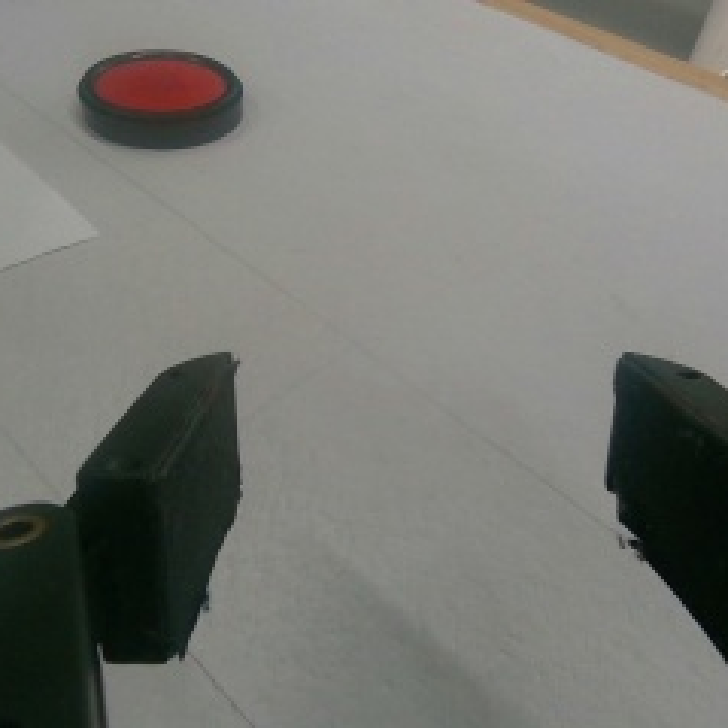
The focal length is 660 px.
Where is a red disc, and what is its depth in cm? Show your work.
Pixel: (147, 83)
Edge pixels: (95, 84), (225, 84)
Size in pixels = 225 - 95 = 130 px
Actual size ~ 5.5 cm
Depth = focal length * actual size / size in pixels = 660 * 5.5 / 130 = 27.9 cm
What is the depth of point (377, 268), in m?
0.23
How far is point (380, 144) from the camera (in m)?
0.29
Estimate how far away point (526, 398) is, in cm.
19.5
